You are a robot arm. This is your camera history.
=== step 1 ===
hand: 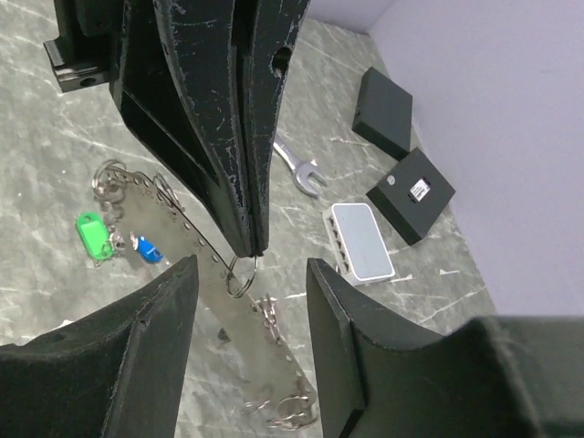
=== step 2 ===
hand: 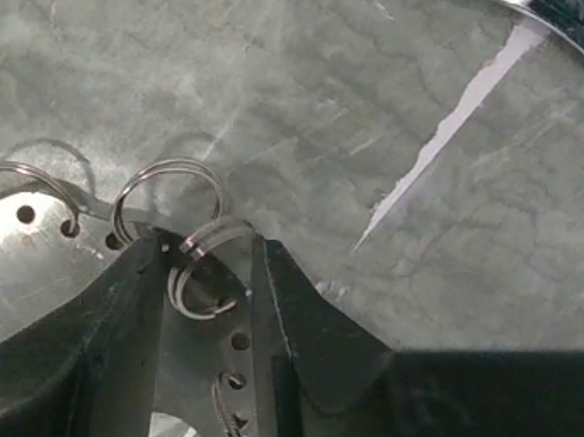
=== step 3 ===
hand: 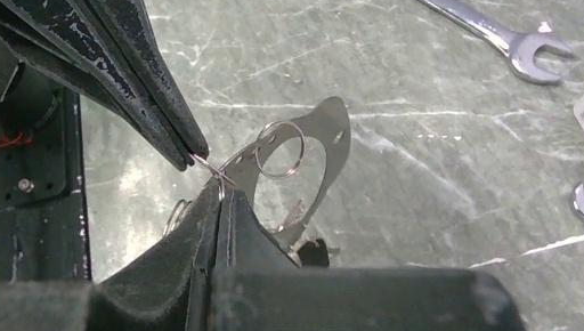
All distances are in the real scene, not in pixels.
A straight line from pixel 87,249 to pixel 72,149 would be 4 inches long.
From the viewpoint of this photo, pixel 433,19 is 18 inches away.
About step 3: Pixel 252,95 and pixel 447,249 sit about 8 inches from each other.
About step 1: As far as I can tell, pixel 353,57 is 29 inches from the camera.
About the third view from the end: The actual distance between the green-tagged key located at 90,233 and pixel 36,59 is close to 8 inches.
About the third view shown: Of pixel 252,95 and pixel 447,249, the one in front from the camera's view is pixel 447,249.
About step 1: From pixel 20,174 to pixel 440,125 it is 25 inches.
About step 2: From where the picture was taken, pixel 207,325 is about 6 inches away.
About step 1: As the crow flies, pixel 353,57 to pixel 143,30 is 28 inches.
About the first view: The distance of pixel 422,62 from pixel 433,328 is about 19 inches.
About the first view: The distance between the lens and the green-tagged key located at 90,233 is 14 inches.
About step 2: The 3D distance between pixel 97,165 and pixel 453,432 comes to 5 inches.
